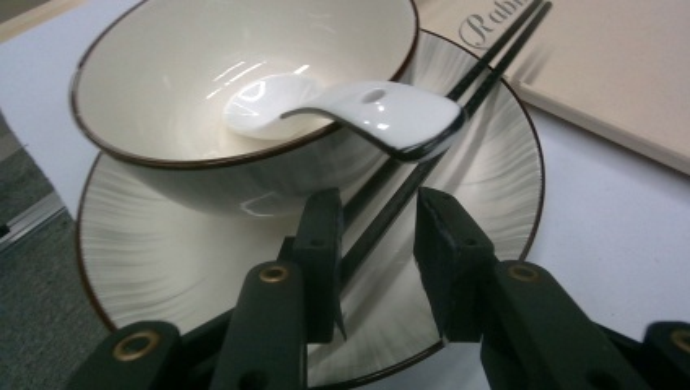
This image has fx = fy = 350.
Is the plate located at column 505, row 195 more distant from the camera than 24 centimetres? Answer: No.
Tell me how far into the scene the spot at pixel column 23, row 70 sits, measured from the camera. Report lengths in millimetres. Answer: Estimated at 252 millimetres.
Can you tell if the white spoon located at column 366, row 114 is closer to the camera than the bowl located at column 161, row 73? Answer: Yes.
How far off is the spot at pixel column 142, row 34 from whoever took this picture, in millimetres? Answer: Its depth is about 138 millimetres.
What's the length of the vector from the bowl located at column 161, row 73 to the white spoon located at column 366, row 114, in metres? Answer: I'd say 0.109 metres.
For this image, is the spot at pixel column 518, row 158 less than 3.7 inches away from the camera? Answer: No.
